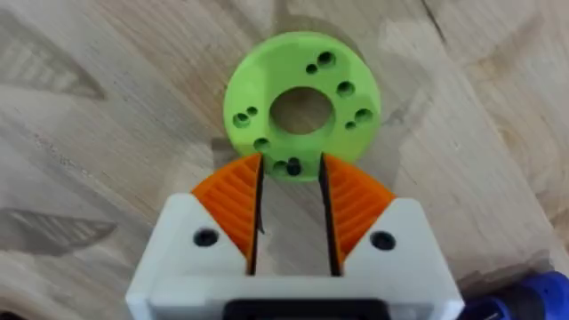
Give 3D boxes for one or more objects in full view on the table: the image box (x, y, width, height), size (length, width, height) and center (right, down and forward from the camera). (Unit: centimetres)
green plastic ring: [223, 32, 158, 149]; [8.3, 8.3, 2.3]; [1.0, -3.0, 18.8] cm

